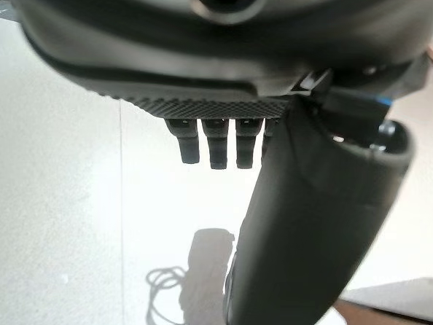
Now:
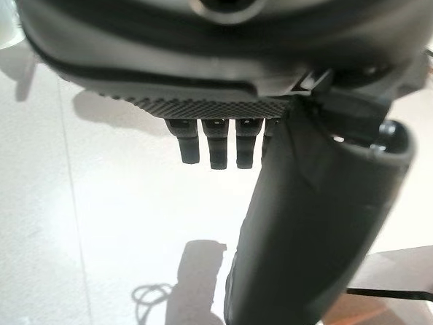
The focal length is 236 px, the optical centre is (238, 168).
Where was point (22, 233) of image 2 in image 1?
[73, 196]
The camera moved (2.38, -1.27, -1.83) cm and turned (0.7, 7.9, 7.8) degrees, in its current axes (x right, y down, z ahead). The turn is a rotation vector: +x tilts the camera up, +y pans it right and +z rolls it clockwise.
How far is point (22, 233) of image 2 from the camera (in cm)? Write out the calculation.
Match in image 1: (73, 196)
Lens distortion: small
With the camera's turn undone = (73, 196) rotated by (-0.7, -7.9, -7.8) degrees = (25, 230)
Parallax in x = 25 − 22 = 3 px, too small to triangulate
Depth ≈ 49.7 cm
